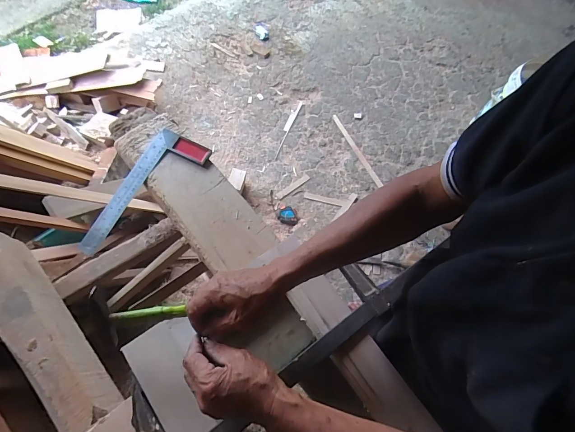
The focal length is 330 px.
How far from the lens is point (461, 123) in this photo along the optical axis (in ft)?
5.553

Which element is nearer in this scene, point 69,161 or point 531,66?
point 69,161

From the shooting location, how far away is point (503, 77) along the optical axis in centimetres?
182.9

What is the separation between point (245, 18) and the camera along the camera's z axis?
184.6 cm

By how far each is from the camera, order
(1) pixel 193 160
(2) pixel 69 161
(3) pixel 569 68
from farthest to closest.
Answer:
1. (2) pixel 69 161
2. (1) pixel 193 160
3. (3) pixel 569 68

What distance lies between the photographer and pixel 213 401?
36.7 cm

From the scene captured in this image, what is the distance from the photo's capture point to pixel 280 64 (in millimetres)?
1736

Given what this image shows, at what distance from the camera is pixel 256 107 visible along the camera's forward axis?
1625 mm

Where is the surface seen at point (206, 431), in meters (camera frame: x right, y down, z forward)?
(-0.108, 0.286, 0.439)

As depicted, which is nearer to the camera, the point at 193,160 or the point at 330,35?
the point at 193,160

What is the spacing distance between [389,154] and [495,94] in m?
0.555

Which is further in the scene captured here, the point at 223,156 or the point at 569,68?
the point at 223,156

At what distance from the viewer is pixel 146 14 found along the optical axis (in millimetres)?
1862

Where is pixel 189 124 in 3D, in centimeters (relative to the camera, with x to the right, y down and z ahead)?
(-45.8, -42.6, 155.0)

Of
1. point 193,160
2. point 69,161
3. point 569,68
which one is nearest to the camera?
point 569,68

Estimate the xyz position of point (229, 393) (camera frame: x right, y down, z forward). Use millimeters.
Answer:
(-64, 197, 367)

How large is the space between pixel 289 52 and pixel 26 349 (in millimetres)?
1719

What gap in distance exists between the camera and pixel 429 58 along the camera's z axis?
186.0cm

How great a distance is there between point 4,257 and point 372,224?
63.7 centimetres

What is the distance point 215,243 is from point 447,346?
43.6cm

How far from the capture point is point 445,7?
80.32 inches

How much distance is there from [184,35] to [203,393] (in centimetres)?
184.1

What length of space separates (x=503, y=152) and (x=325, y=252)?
8.55 inches
